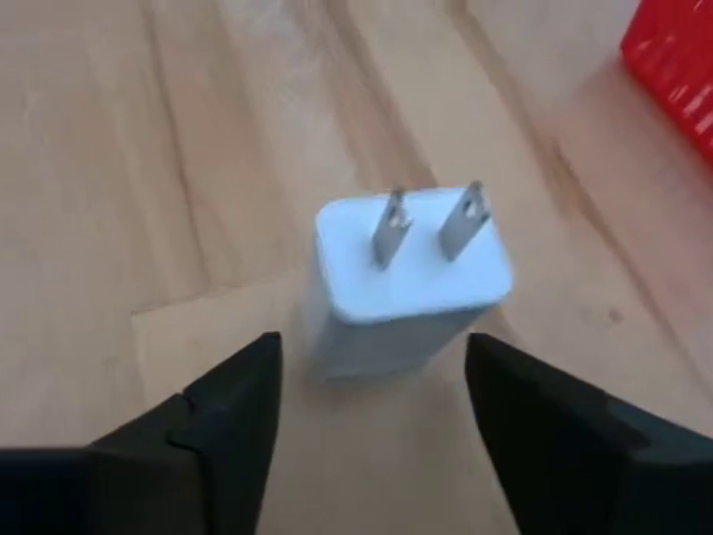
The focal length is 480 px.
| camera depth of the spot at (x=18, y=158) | 130 millimetres |
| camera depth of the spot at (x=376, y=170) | 152 millimetres |
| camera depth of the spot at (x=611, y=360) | 138 millimetres |
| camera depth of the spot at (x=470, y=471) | 118 millimetres |
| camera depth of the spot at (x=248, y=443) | 75 millimetres |
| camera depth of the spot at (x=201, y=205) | 135 millimetres |
